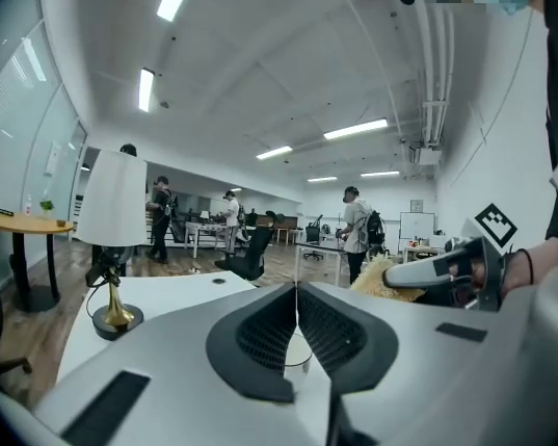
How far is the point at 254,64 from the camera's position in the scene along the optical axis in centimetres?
200.9

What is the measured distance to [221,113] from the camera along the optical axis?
11.174 ft

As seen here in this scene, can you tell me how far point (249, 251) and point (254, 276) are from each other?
0.335 m

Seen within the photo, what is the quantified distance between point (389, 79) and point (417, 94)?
0.668 meters

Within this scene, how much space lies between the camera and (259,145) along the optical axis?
4794 millimetres

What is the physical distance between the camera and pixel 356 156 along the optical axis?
14.199 feet

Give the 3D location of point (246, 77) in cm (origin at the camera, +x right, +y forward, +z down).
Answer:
(-70.0, 230.7, -281.9)

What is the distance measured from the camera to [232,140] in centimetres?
464.0

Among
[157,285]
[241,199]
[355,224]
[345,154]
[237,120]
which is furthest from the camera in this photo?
[241,199]

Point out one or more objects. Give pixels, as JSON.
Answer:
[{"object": "cup", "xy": [297, 356]}]

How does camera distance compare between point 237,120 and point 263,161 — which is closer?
point 237,120

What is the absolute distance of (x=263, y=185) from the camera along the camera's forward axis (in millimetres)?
6041

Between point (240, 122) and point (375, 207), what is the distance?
17.312 feet

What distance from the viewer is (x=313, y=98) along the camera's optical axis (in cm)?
263.1

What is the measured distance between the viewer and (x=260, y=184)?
5.946 m

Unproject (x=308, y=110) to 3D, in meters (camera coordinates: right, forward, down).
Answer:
(0.639, 3.026, -2.582)

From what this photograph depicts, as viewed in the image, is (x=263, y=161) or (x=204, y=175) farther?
(x=263, y=161)

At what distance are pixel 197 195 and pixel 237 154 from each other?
2071 mm
